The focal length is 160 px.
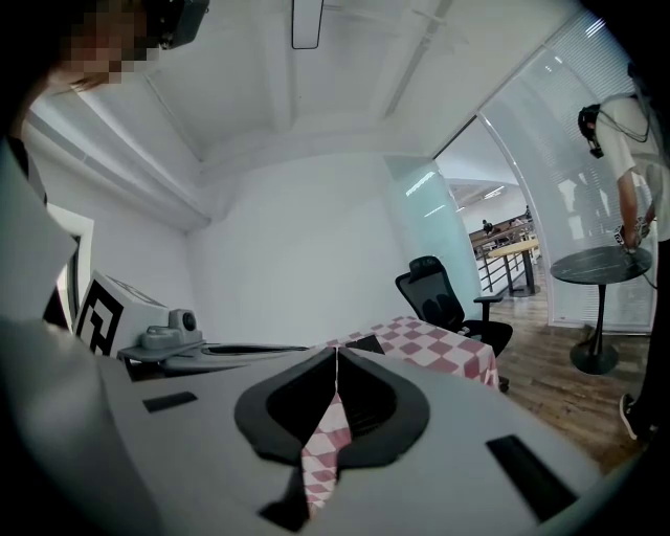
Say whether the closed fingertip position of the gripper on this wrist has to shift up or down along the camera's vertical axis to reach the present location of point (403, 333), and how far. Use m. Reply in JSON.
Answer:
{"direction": "down", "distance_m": 0.267}

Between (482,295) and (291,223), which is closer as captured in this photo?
(291,223)

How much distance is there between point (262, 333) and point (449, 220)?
2.489 meters

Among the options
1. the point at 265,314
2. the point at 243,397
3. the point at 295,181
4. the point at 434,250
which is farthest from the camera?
the point at 434,250

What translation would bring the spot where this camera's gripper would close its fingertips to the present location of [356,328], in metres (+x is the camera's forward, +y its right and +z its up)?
(1.355, 0.191, -0.534)

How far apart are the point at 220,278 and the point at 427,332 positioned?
167.7 centimetres

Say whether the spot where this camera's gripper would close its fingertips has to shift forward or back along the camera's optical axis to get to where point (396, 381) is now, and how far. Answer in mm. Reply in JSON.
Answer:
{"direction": "back", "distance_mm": 49}

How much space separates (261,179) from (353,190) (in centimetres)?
100.4

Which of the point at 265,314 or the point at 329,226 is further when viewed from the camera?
the point at 329,226

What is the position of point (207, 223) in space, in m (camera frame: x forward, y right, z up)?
(1.334, -1.337, 0.454)

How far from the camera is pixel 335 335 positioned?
4.665ft

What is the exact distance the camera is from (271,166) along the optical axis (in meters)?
1.509

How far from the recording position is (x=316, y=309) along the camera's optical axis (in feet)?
4.691

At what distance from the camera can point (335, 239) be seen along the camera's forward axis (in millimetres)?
1528

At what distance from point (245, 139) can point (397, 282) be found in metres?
2.530

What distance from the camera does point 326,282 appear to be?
1.473 metres

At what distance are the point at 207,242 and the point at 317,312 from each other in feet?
4.297

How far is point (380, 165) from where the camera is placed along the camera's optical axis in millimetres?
1690

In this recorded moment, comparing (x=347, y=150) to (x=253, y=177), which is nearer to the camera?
(x=253, y=177)

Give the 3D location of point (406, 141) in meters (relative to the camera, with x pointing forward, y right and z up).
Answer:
(1.991, 1.094, 1.984)

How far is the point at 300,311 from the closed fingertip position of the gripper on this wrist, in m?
1.384

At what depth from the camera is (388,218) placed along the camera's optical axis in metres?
1.640

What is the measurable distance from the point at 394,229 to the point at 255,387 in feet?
5.827

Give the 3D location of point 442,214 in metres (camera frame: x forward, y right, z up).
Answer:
(1.731, 1.326, 0.675)

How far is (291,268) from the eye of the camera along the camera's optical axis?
1.432 m

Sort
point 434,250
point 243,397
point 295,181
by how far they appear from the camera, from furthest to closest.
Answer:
point 434,250, point 295,181, point 243,397

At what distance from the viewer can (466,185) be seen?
225.0cm
